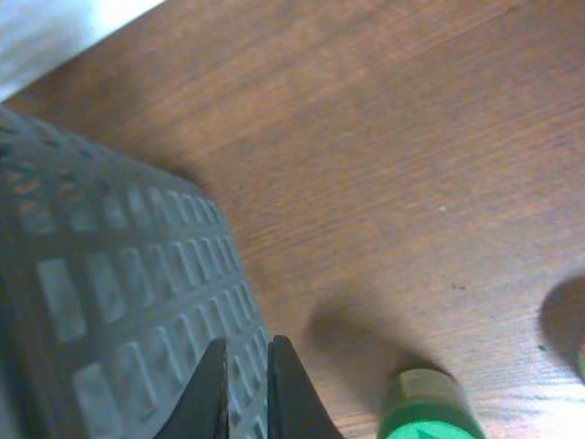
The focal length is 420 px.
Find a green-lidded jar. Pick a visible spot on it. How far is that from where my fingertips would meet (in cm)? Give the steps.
Where the fingertips would meet: pixel (254, 358), depth ≈ 9.5 cm
Green-lidded jar: pixel (424, 401), depth ≈ 26.1 cm
Ahead = object depth - fingertip depth = 26.1 - 9.5 = 16.6 cm
Right of the fingertips ≈ 10.6 cm
Down from the fingertips ≈ 8.9 cm
Distance = √(ahead² + right² + down²) = √(16.6² + 10.6² + 8.9²) = 21.6 cm
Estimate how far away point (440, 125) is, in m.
0.31
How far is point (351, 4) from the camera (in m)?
0.34
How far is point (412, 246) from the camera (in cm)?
32.1
